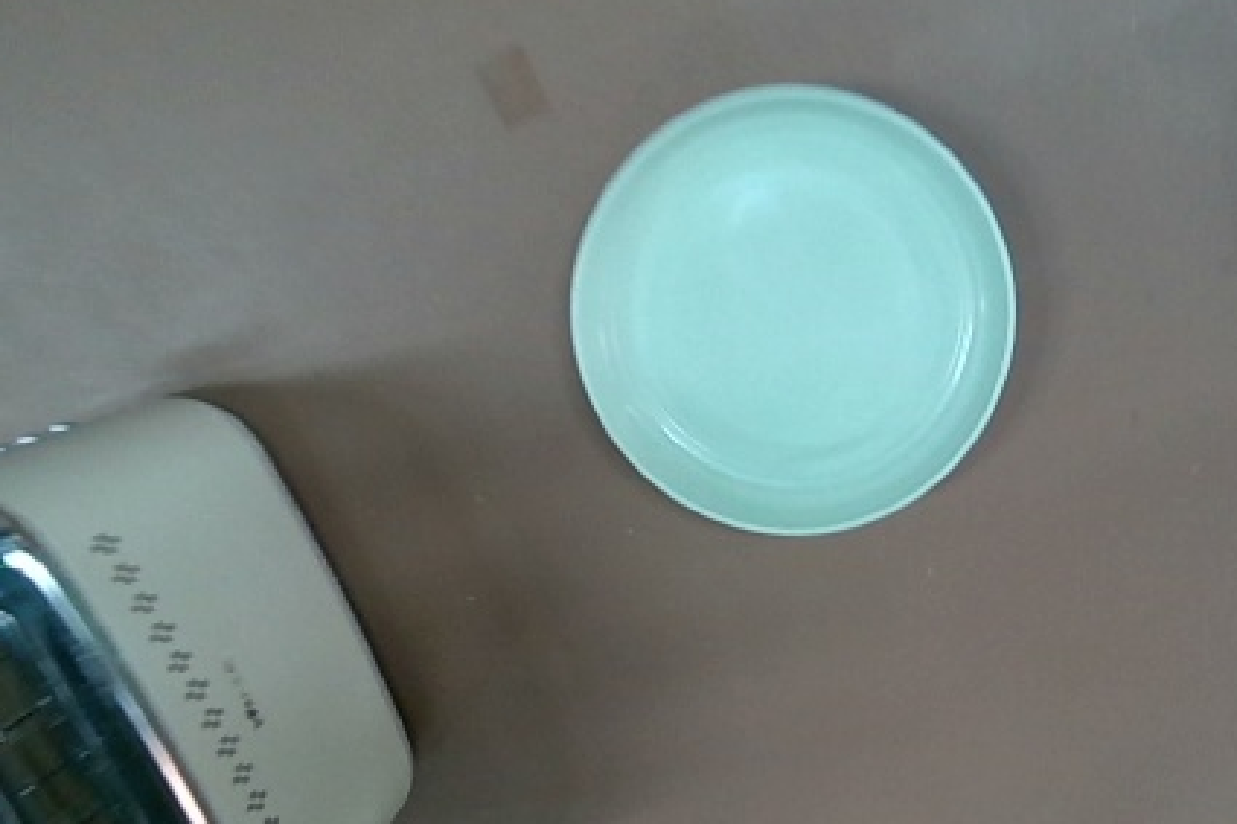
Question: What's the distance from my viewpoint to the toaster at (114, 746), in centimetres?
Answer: 41.8 cm

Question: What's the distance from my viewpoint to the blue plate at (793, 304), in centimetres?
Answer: 52.6 cm

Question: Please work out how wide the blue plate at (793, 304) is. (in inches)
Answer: 7.9 in

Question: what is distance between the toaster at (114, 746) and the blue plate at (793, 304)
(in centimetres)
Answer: 33.5 cm

